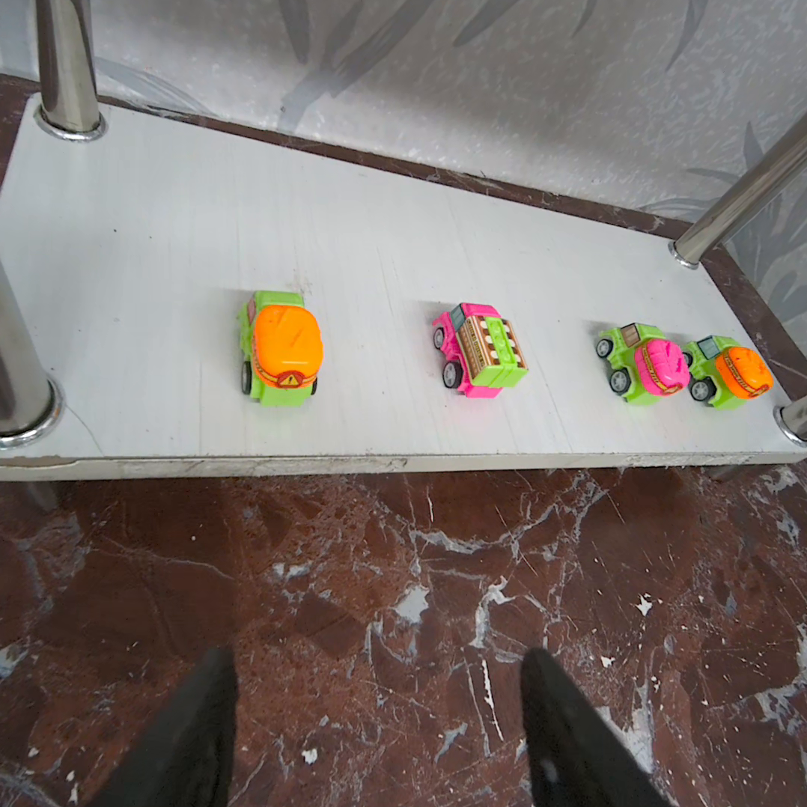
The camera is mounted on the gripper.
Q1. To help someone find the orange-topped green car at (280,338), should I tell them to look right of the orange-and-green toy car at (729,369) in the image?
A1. No.

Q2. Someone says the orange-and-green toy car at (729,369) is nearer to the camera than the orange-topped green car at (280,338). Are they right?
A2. No.

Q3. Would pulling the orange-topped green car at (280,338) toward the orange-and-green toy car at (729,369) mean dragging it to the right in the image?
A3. Yes.

